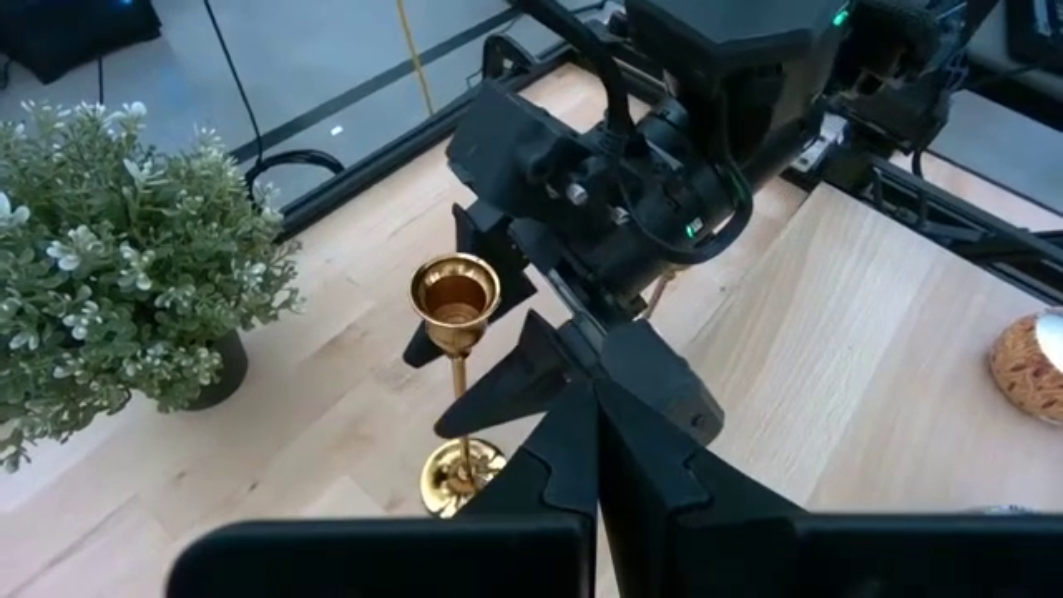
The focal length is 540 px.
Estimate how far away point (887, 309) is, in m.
0.330
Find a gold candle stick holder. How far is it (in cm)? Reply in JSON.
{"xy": [455, 296], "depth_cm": 19.2}
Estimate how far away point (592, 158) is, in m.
0.172
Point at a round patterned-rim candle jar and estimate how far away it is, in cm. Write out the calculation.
Pixel: (1027, 348)
Opposite edges: (1026, 316), (1026, 412)
Span in the image = 412 − 316 = 96 px
Physical span ≈ 5.3 cm
Depth = focal length × physical span ÷ span in the image = 540 × 5.3 ÷ 96 = 29.8 cm
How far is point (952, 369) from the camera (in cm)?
30.8
